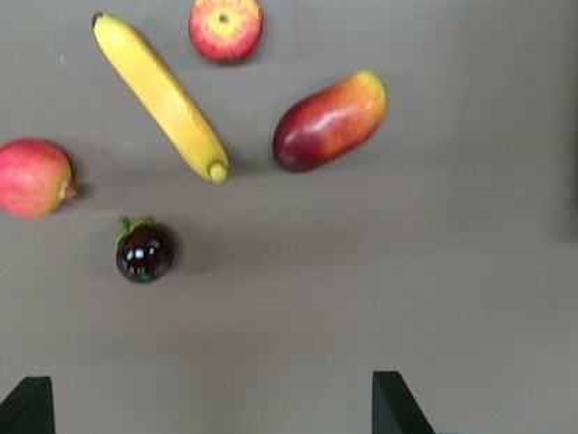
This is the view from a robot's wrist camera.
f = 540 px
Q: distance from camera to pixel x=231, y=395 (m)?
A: Around 0.642 meters.
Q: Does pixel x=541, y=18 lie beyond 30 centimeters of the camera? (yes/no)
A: yes
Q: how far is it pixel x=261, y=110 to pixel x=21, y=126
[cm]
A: Roughly 24.8 centimeters in a straight line.
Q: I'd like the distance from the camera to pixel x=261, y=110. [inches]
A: Depth: 21.3 inches.
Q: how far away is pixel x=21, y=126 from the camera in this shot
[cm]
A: I'd say 53.3 centimeters.
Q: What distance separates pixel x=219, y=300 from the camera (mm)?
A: Pixel x=219, y=300 sits about 603 millimeters away.
